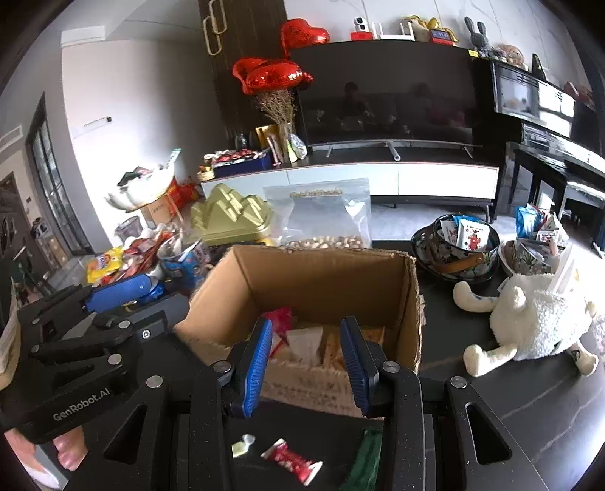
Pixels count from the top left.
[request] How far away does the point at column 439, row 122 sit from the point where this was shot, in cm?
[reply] 114.2 cm
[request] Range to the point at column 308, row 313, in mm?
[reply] 348 mm
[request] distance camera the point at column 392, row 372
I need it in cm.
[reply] 7.3 cm
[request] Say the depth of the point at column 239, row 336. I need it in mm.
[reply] 325 mm
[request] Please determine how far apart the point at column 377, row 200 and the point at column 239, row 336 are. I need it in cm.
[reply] 121.6 cm
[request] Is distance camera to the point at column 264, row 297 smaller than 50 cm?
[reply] yes
